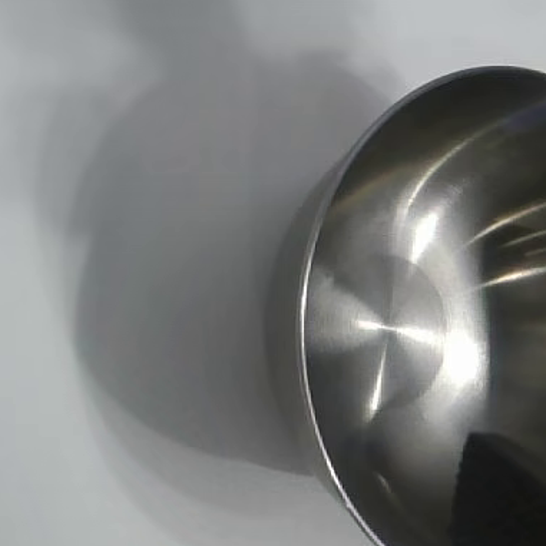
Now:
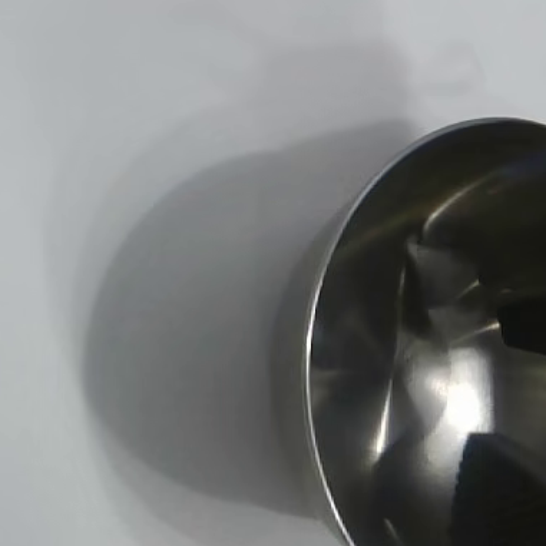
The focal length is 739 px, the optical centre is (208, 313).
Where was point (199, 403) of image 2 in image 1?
[193, 360]
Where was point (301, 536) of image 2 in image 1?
[296, 492]
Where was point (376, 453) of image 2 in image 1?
[371, 410]
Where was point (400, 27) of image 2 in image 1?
out of view
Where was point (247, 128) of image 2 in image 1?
[240, 79]
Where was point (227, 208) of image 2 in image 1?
[220, 162]
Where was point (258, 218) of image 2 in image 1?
[252, 172]
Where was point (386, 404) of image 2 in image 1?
[381, 362]
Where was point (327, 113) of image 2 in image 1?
[323, 64]
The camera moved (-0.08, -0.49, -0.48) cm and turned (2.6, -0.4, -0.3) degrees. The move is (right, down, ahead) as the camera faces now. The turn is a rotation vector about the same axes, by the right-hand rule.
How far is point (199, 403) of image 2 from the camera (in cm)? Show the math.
Match in image 1: (193, 360)
Lens distortion: small
Without the rotation = (193, 360) rotated by (-2.6, 0.4, 0.3) degrees = (198, 394)
Shift in y = 394 − 403 = -9 px, too small to triangulate
Depth by eye ≈ 35.4 cm
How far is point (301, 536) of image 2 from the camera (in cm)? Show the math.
Match in image 1: (296, 492)
Lens distortion: small
Without the rotation = (296, 492) rotated by (-2.6, 0.4, 0.3) degrees = (301, 529)
Shift in y = 529 − 536 = -7 px, too small to triangulate
Depth by eye ≈ 37.1 cm
